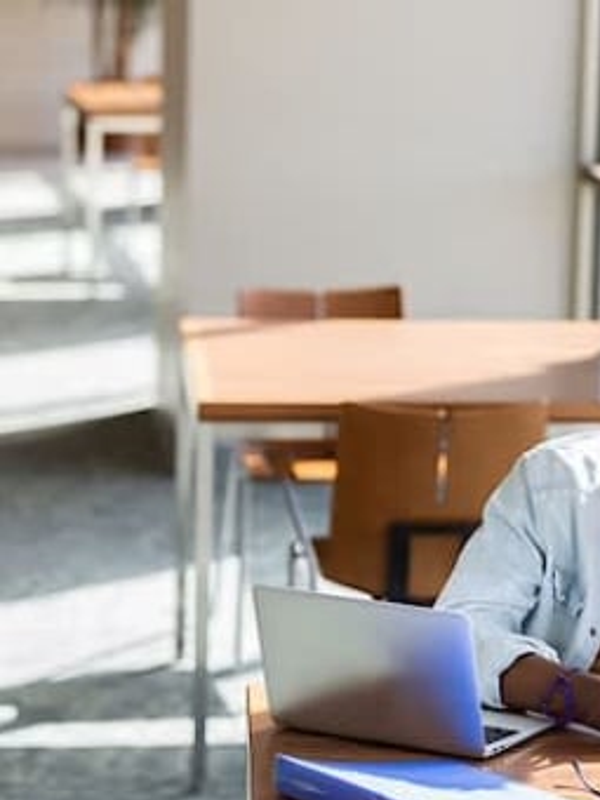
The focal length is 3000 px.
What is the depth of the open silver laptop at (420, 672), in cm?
325.4
